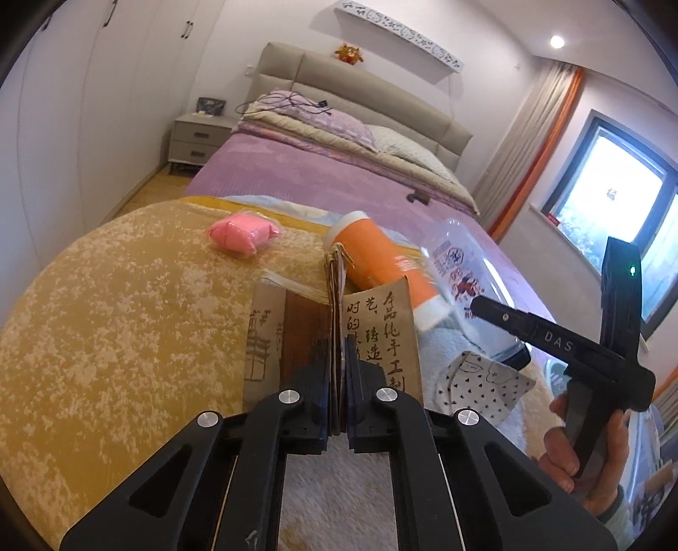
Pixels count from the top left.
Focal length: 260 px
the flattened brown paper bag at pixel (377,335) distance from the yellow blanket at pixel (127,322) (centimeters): 15.7
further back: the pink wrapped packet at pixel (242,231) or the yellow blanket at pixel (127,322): pink wrapped packet
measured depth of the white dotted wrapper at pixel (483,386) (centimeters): 18.5
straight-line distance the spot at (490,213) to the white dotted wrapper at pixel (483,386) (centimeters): 251.9
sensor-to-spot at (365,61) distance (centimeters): 153.8
